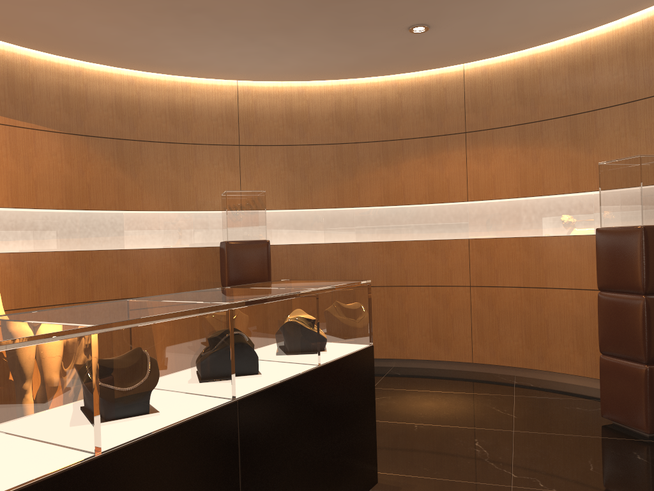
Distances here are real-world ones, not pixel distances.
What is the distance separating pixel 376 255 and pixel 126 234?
2740 millimetres

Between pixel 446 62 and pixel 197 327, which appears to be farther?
pixel 446 62

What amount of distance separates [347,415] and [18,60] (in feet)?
14.8

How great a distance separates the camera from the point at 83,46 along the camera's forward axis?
519cm

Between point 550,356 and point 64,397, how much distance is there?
508cm

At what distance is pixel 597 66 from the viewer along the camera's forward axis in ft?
17.1

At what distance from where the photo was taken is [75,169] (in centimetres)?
560

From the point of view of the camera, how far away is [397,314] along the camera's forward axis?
6.47m

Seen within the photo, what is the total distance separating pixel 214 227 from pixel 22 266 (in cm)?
197

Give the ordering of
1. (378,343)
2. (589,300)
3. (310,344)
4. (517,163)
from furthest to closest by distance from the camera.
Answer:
(378,343), (517,163), (589,300), (310,344)

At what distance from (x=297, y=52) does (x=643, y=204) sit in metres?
3.34

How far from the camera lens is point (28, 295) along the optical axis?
17.2 feet

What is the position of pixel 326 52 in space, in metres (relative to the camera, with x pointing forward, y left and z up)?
(5.55, 0.01, 1.89)

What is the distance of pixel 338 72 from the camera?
6.20 m

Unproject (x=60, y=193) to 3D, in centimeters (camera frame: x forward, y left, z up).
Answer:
(549, 258, 50)

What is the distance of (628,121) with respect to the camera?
498cm

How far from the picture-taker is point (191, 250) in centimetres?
629

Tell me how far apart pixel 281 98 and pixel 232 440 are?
5060mm

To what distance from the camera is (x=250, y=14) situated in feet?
15.0

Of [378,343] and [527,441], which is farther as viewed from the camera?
[378,343]

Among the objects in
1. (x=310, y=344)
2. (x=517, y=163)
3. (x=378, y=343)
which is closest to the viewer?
(x=310, y=344)

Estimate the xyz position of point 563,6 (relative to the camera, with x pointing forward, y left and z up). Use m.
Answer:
(4.61, -1.93, 1.94)

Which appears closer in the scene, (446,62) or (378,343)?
(446,62)
